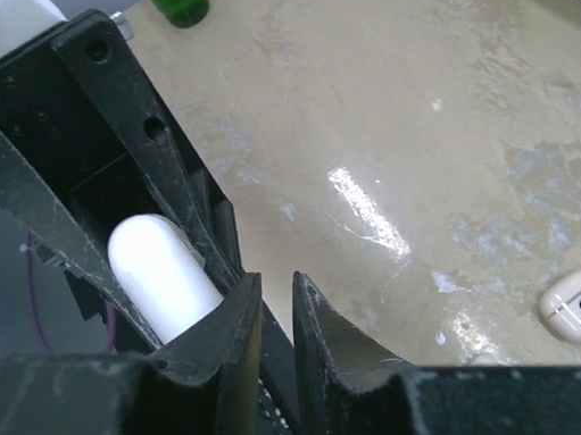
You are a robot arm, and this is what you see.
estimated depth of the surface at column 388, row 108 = 463 millimeters
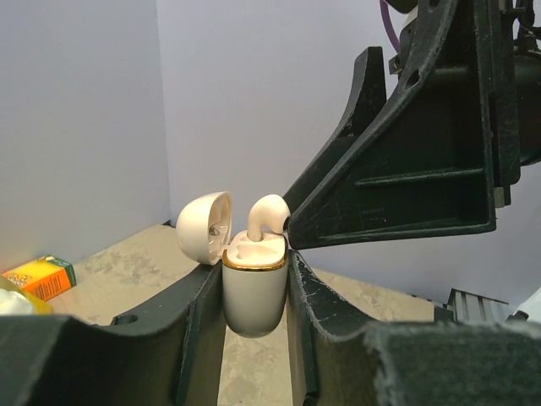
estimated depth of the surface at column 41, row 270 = 583 millimeters
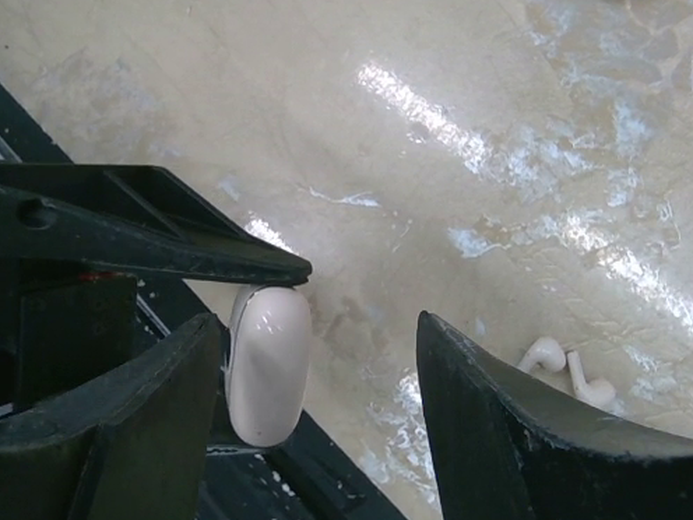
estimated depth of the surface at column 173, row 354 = 108 millimeters
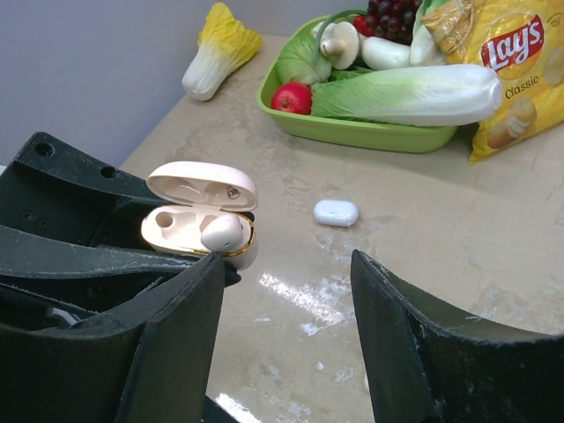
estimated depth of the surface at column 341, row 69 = 623 millimeters
